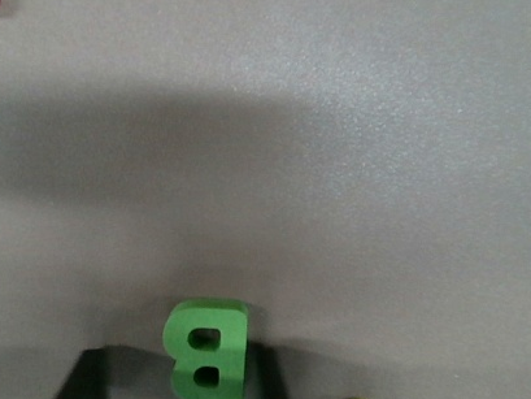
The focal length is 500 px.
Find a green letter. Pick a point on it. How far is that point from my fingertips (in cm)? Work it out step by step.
Where the fingertips would meet: pixel (178, 372), depth ~ 16.4 cm
Green letter: pixel (204, 333), depth ~ 15.3 cm
Forward = object depth - fingertip depth = 15.3 - 16.4 = -1.1 cm
Right of the fingertips ~ 0.9 cm
Down from the fingertips ~ -1.6 cm
Straight-line distance = sqrt(forward**2 + right**2 + down**2) = sqrt((-1.1)**2 + 0.9**2 + (-1.6)**2) = 2.1 cm
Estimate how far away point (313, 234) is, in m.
0.15
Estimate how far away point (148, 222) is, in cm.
15.1
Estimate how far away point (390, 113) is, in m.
0.14
